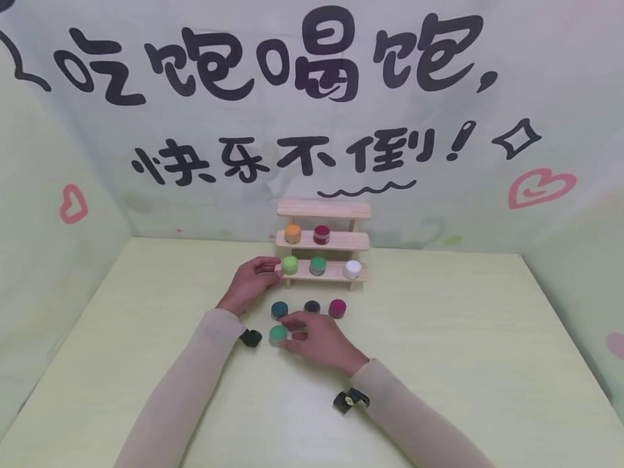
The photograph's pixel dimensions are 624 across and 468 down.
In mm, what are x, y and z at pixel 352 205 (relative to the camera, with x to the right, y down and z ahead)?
(84, -66, 634)

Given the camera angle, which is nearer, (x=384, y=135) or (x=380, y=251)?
(x=384, y=135)

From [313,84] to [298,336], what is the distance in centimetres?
48.1

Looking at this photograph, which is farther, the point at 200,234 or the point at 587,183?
the point at 200,234

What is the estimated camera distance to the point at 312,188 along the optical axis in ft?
2.073

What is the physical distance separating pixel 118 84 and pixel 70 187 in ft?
0.775

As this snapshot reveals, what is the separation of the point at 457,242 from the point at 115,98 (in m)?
0.744

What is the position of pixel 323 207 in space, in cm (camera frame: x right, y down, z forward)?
(2.3, -6.2, 63.0)

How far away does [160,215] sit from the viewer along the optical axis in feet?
2.285

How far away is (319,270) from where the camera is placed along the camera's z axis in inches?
24.56

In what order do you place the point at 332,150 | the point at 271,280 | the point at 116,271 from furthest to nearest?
the point at 116,271, the point at 271,280, the point at 332,150

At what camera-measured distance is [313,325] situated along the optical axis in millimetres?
518

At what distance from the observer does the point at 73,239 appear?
556 millimetres

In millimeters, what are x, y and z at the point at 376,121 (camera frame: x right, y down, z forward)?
(106, -205, 497)

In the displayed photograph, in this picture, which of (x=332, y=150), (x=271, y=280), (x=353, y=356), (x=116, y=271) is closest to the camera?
(x=353, y=356)

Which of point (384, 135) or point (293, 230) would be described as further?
point (293, 230)

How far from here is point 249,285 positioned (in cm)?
57.3

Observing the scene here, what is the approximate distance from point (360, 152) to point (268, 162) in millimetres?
175

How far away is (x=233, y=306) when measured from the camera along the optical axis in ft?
1.772

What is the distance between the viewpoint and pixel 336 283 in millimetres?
680

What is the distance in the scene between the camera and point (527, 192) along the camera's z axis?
0.597 m

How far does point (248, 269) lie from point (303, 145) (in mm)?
287

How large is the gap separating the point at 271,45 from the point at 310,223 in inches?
15.94
